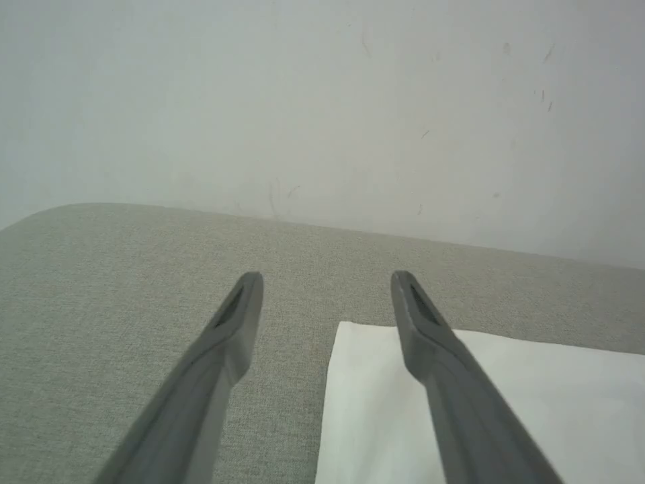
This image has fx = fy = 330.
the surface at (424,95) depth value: 49 cm
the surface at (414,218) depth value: 60 cm
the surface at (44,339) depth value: 23 cm
